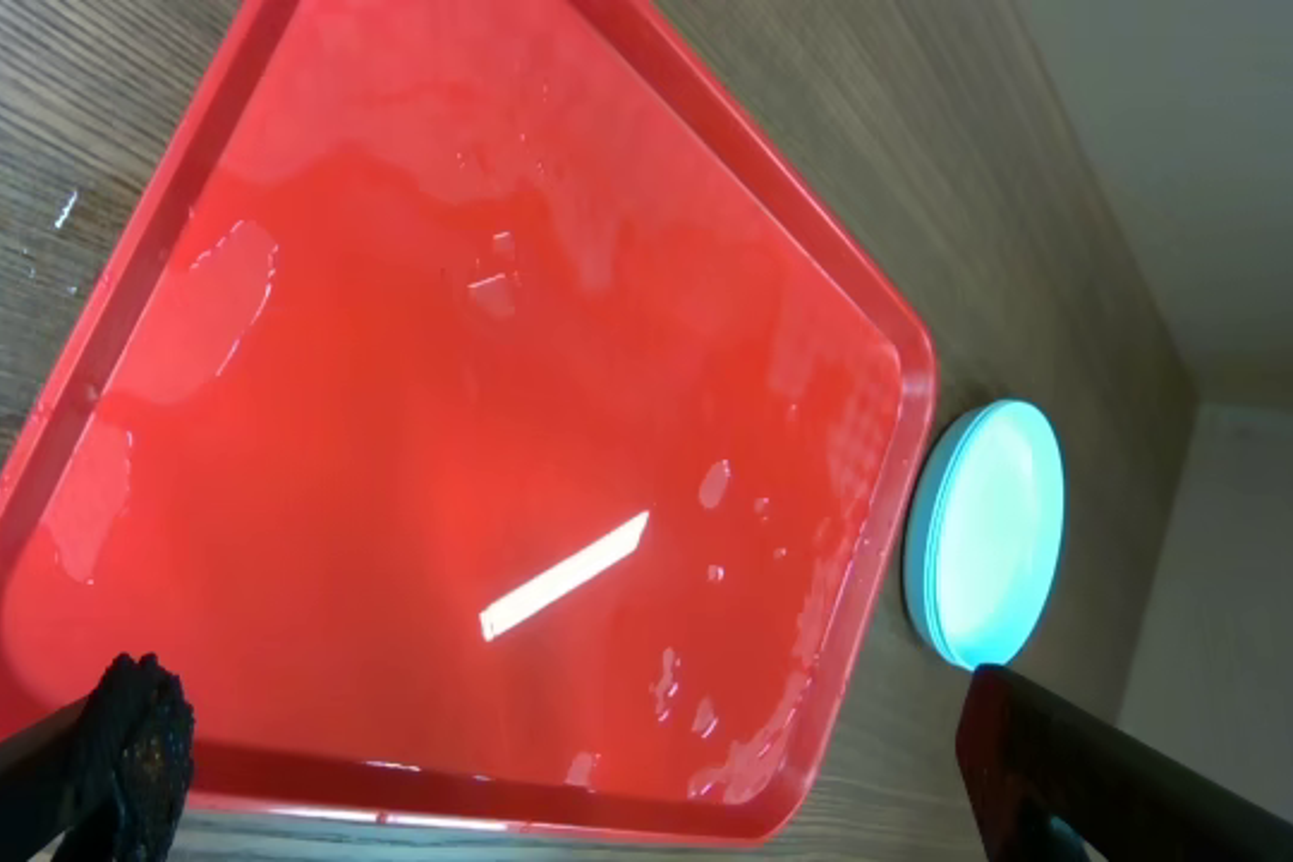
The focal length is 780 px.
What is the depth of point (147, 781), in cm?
8.7
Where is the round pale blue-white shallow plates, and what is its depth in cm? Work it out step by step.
Position in the image: (990, 532)
Endpoints: (962, 666), (1006, 399)
Size in the image = √((1006 - 962)² + (666 - 399)²) = 271 px
Real size ≈ 18.3 cm
Depth = focal length · real size / size in the image = 780 · 18.3 / 271 = 52.7 cm
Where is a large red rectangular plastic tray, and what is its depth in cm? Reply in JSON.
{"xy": [403, 381], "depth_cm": 25.4}
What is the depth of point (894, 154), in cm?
42.5
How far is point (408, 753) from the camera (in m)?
0.274
